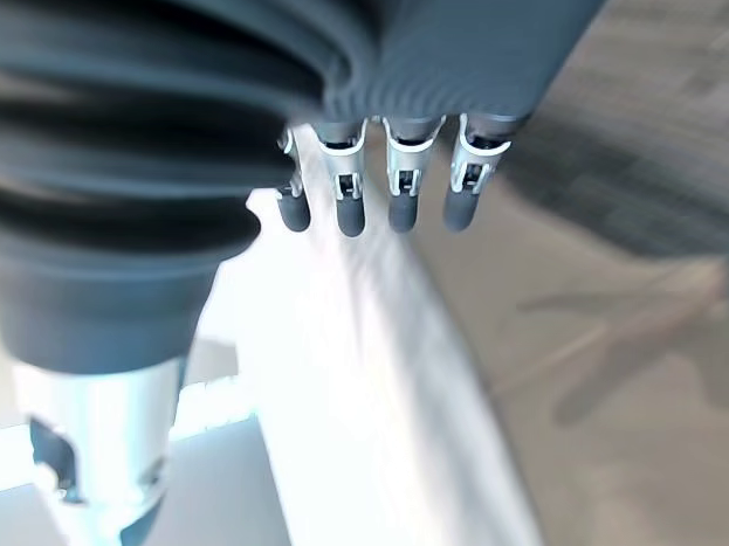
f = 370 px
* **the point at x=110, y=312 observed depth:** 10.7cm
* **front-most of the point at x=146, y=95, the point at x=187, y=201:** the point at x=146, y=95
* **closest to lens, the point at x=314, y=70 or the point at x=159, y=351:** the point at x=314, y=70
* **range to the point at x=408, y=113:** 7.9cm
